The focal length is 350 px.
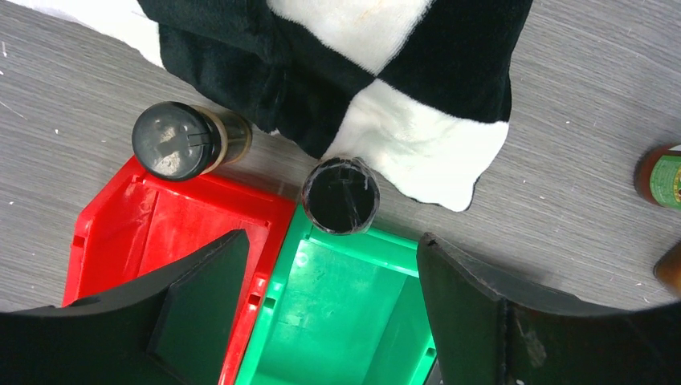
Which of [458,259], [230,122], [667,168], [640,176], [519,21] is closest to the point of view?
[458,259]

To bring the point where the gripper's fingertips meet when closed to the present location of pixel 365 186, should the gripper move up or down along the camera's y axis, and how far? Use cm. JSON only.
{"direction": "up", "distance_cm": 2.3}

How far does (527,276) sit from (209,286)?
0.293 m

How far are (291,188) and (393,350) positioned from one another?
6.03 inches

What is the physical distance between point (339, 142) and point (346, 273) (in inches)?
5.42

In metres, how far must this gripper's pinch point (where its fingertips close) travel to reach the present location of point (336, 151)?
0.074

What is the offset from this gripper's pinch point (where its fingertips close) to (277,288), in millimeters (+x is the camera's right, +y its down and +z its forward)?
(-34, 40, 70)

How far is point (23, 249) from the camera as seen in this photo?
0.290 metres

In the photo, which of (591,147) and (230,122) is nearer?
(230,122)

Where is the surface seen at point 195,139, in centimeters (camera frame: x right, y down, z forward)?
(-7.0, -2.9, 17.4)

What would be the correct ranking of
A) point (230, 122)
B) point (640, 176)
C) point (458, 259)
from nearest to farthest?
point (458, 259)
point (230, 122)
point (640, 176)

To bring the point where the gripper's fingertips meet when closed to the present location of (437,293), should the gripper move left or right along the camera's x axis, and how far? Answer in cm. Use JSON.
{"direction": "right", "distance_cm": 3.8}

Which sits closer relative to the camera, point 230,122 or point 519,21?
point 519,21

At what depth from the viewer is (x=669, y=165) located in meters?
0.263

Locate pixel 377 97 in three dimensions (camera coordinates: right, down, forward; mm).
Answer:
(21, -52, 180)

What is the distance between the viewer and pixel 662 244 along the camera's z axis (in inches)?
11.98

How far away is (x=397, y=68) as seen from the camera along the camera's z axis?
157 millimetres

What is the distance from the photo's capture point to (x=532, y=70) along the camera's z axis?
27.3 cm

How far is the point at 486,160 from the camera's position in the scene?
0.242 m

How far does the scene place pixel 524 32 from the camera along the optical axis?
26.9 centimetres

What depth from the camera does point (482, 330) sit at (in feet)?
0.277

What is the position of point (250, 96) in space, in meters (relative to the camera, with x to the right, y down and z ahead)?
(-0.046, -0.054, 0.188)

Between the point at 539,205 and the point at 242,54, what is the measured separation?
0.263 m

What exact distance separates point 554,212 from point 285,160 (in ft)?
0.764

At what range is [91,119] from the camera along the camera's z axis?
27.1cm

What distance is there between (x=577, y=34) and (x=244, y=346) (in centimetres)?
33.7

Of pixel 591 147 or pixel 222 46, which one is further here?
pixel 591 147
